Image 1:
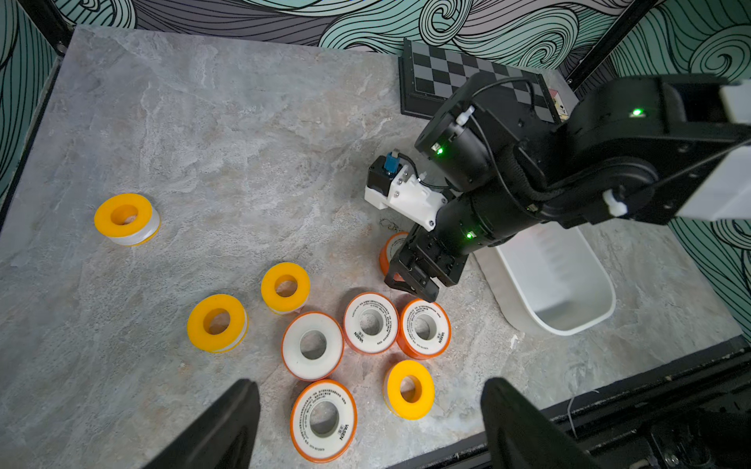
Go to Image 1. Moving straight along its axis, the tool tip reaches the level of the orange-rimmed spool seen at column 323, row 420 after 0.119 meters.
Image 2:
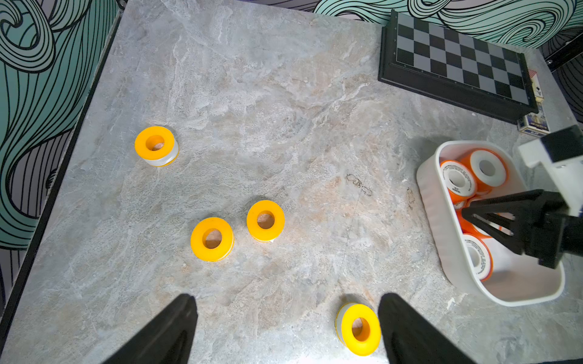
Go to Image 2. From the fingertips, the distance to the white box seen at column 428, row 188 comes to 0.373 meters.
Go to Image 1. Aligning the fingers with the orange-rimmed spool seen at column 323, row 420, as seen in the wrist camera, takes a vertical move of 0.224 meters down.
